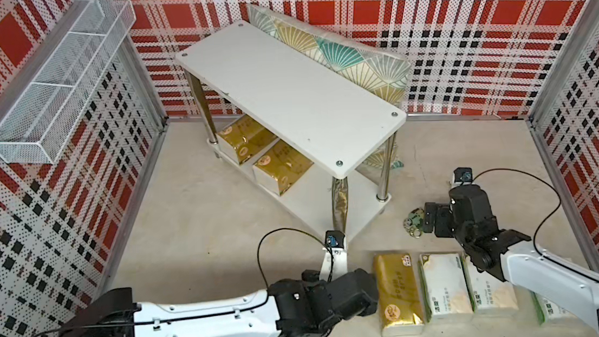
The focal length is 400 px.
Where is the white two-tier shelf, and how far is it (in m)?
(312, 141), 0.719 m
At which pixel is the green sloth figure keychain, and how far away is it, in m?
(414, 224), 0.986 m
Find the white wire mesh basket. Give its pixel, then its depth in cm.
(34, 129), 69.8 cm
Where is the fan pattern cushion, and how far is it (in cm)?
(388, 78), 81.1 cm
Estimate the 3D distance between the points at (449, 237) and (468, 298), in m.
0.139
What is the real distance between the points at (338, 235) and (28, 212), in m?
0.579
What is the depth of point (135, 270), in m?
0.936
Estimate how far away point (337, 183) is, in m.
0.718
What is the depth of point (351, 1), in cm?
98.9
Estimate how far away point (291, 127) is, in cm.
73.6
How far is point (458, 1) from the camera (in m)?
0.993
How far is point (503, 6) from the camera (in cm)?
100.0
